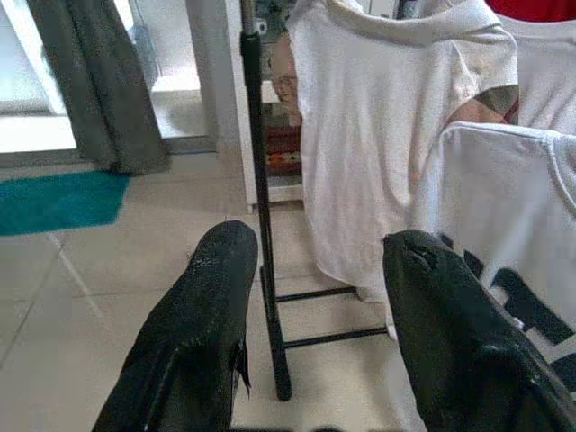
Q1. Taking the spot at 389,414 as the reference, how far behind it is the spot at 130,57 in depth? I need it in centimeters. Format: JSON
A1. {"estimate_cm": 27.5}

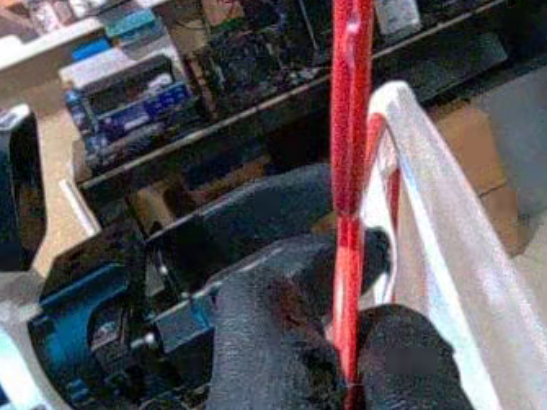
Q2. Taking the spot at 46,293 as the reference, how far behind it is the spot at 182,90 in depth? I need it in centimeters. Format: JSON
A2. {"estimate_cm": 129.6}

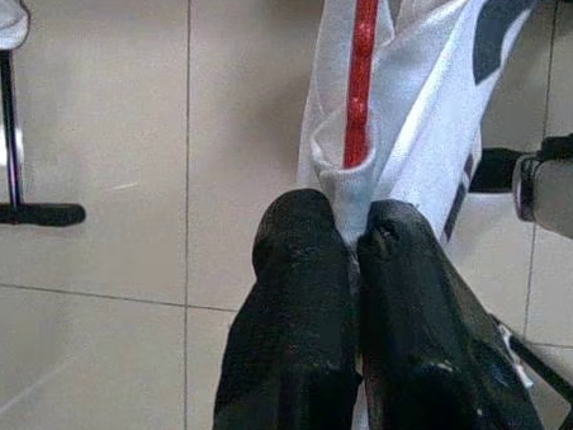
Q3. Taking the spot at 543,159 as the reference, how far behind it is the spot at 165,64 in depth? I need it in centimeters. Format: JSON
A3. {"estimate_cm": 35.3}

